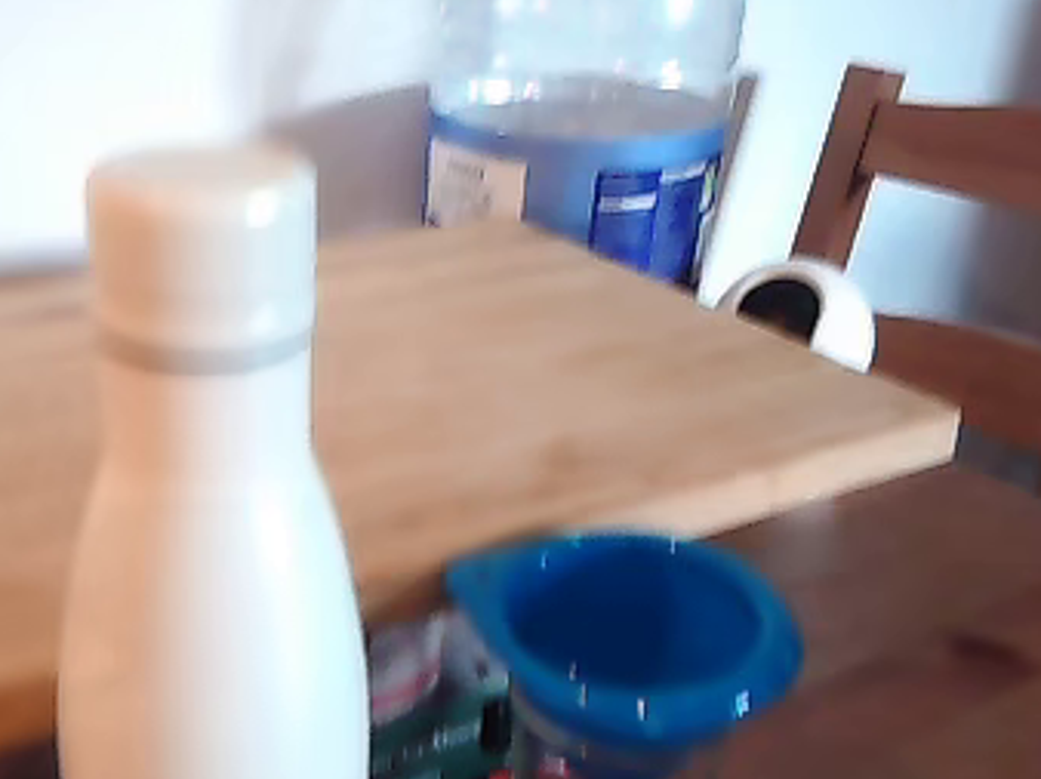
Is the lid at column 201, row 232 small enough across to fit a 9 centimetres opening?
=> Yes
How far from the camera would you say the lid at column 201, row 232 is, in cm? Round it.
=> 24 centimetres
